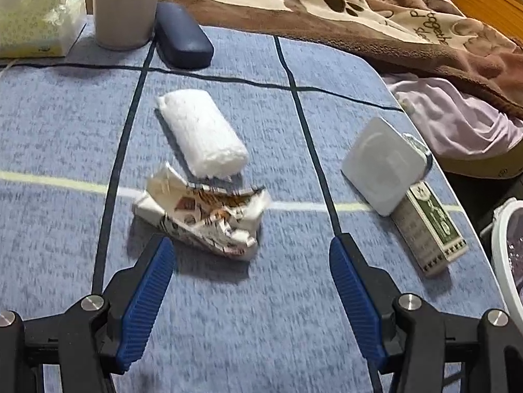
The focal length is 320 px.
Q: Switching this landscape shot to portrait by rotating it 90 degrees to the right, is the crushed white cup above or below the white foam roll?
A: below
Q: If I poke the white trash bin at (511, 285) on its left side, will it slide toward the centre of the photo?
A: no
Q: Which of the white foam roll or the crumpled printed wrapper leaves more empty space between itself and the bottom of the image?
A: the white foam roll
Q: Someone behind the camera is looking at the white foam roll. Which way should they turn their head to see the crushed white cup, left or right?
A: right
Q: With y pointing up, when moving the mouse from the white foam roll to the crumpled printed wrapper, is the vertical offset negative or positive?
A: negative
